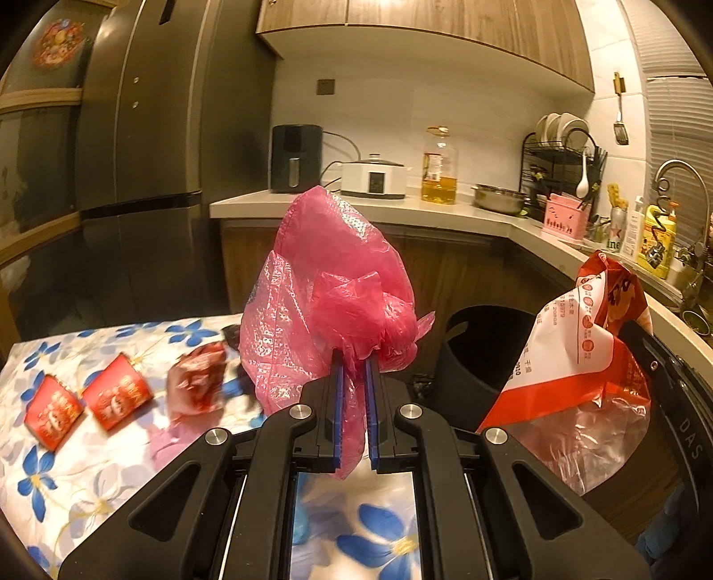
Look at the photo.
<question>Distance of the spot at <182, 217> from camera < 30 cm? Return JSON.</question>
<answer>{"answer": false}</answer>
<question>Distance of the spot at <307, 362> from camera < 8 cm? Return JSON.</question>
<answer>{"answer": false}</answer>
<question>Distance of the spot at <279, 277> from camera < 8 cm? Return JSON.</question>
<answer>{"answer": false}</answer>
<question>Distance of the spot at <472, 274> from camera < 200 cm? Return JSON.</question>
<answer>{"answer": true}</answer>
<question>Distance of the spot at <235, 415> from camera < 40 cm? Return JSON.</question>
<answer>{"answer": true}</answer>
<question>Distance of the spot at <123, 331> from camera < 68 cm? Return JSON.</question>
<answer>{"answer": true}</answer>
